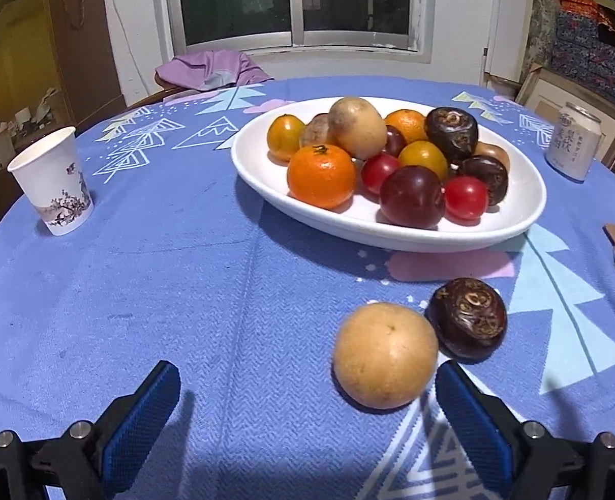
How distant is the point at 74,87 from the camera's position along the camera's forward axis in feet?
2.562

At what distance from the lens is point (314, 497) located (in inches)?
3.63

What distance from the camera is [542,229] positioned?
20.8 centimetres

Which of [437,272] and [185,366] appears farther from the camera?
[437,272]

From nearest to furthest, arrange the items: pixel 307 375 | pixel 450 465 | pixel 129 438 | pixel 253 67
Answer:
1. pixel 129 438
2. pixel 450 465
3. pixel 307 375
4. pixel 253 67

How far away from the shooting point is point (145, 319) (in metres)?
0.156

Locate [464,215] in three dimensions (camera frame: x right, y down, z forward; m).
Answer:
(0.105, -0.024, 0.190)

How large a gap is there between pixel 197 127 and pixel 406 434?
40.5 centimetres

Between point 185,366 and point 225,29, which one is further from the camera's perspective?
point 225,29

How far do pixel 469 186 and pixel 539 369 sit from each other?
0.122 m

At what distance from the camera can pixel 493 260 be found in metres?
0.183

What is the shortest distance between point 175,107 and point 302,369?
1.619 ft

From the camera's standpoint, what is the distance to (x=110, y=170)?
31.2 centimetres

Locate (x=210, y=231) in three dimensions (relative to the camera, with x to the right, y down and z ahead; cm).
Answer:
(-6.7, -1.4, 21.1)

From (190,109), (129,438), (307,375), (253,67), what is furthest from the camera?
(253,67)

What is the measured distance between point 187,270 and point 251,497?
134mm

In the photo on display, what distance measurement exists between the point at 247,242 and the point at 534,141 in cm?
44.2

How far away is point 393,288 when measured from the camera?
168mm

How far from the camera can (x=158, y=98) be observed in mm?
938

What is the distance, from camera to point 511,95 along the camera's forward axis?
3.938 feet

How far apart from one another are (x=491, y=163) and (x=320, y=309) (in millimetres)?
157

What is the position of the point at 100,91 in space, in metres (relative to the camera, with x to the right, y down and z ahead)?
(-0.825, -0.662, 0.940)

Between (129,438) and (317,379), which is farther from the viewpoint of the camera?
(317,379)
